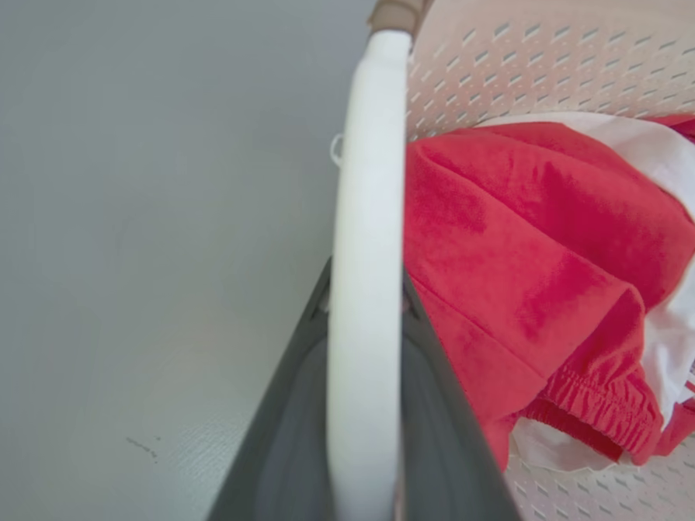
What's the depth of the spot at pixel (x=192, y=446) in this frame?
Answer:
22.7 cm
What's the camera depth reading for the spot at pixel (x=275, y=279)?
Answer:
23.1 cm
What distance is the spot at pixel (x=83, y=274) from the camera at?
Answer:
21.2 cm
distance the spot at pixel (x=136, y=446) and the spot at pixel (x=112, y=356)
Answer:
5.5 cm
